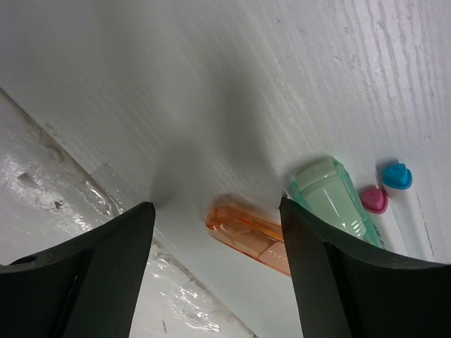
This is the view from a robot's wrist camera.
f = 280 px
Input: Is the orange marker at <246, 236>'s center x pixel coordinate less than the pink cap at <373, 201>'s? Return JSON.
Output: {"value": "yes"}
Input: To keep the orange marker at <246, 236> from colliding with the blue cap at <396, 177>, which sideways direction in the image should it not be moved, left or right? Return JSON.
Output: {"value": "right"}
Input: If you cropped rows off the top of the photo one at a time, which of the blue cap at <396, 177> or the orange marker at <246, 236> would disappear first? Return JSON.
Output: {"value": "the blue cap"}
